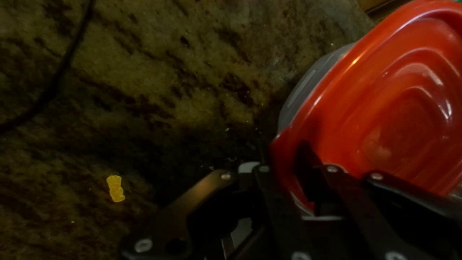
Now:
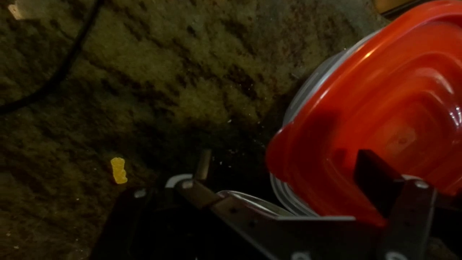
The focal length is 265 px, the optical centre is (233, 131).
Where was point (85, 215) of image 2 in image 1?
[81, 237]
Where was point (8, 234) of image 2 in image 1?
out of view
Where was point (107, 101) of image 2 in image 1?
[100, 118]
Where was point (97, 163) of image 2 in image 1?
[92, 183]
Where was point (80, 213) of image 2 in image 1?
[76, 236]
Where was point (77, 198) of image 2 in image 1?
[72, 221]
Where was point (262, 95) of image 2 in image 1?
[259, 101]
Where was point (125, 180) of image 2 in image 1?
[123, 197]
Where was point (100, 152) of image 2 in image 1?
[95, 171]
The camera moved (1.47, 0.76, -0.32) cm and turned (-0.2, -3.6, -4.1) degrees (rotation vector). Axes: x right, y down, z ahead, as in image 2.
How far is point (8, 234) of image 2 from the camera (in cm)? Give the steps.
Match in image 1: out of view, so can't triangulate
Estimated depth ~ 30.2 cm
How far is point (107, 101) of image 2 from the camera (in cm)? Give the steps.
Match in image 1: (100, 118)
Lens distortion: small
With the camera's turn undone = (100, 118) rotated by (0.2, 3.6, 4.1) degrees = (121, 109)
Parallax in x = 121 - 107 = 14 px
Pixels from centre = 121 - 233 = -112 px
Depth = (focal length * move right - pixels from centre * move ahead) / parallax = (265 * 1.47 - (-112) * (-0.32)) / 14 = (389.55 - 35.84) / 14 = 353.71 / 14 = 25.3 cm
